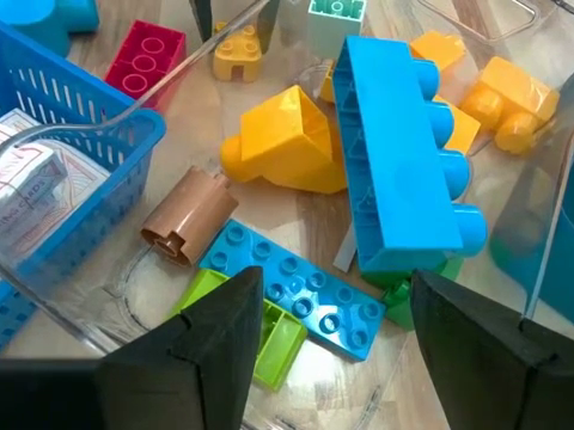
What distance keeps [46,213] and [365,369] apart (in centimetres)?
17.4

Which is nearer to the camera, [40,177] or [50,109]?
[40,177]

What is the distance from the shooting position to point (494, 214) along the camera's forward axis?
0.874 feet

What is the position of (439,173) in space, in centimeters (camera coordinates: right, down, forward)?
(7.3, -2.0, 18.3)

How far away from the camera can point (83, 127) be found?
0.190m

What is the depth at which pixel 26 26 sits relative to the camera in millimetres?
221

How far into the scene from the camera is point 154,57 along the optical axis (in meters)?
0.239

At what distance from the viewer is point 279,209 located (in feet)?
0.768

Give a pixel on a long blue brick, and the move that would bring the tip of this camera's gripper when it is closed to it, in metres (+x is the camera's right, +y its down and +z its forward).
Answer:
(397,157), offset (0.038, -0.047, 0.075)

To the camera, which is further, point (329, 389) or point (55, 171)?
point (329, 389)

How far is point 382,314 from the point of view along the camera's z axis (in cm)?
20.4

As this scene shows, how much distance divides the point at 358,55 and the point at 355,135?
4.4cm

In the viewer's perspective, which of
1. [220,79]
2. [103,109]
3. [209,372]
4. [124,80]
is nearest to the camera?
[209,372]

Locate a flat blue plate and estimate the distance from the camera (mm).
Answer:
(295, 284), 201 mm

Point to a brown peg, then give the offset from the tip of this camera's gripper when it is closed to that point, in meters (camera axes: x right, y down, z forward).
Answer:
[184,215], offset (-0.063, -0.019, 0.078)

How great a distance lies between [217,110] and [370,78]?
104 mm

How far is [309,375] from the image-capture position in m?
0.196

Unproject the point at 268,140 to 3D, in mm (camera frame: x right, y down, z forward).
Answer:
(-9, -39, 203)

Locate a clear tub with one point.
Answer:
[541, 240]

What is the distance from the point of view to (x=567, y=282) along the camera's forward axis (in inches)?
8.37

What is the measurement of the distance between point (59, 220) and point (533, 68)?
1.323 ft
